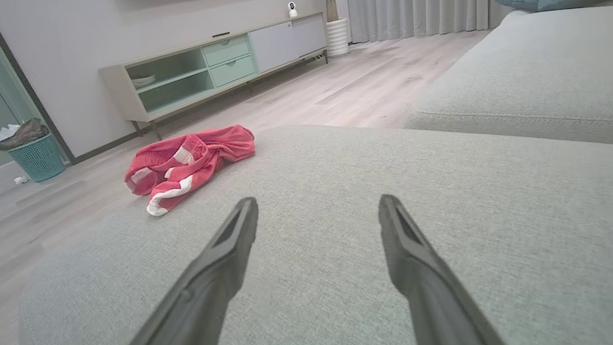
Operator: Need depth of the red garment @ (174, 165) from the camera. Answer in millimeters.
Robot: ~413 mm
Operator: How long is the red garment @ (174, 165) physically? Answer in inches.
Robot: ~7.3 in
